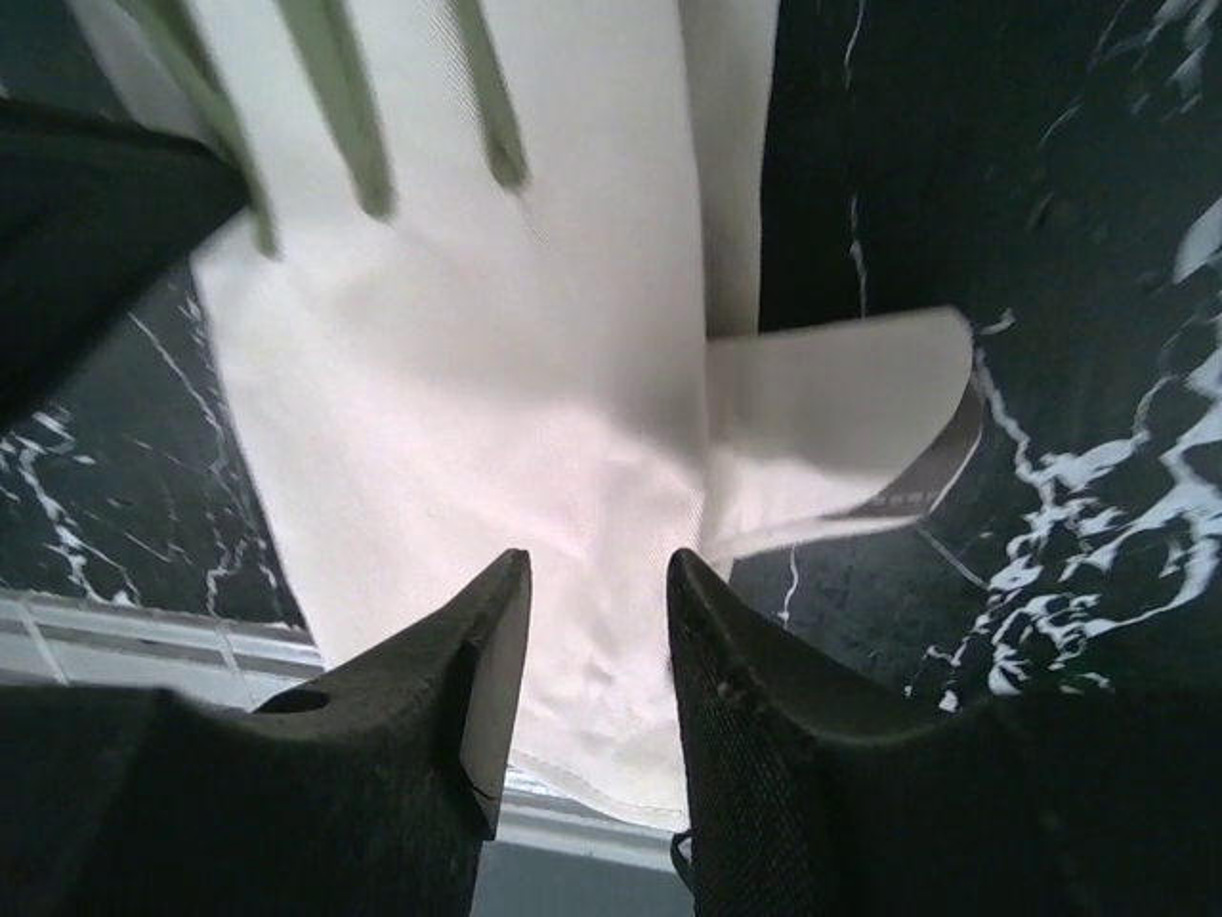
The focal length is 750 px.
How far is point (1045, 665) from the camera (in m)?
0.209
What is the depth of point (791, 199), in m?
0.165
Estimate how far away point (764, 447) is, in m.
0.169
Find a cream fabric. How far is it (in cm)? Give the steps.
Position in the image: (468, 377)
Opposite edges: (233, 414), (951, 414)
Size in pixels = 951 - 233 = 718 px
Real size: about 18.8 cm
Distance from the camera = focal length * real size / size in pixels = 750 * 18.8 / 718 = 19.6 cm
